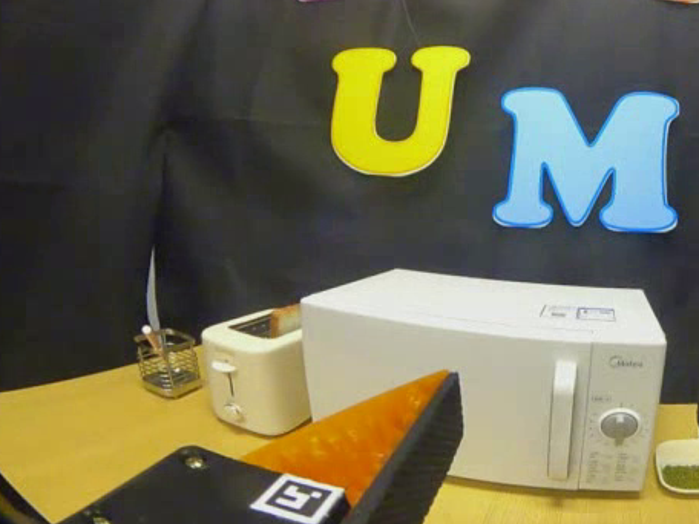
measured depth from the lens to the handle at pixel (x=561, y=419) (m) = 0.46
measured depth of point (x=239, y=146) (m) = 1.18
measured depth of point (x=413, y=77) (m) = 1.00
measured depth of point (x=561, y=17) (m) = 0.85
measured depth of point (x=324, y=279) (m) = 1.10
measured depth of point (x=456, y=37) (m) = 0.95
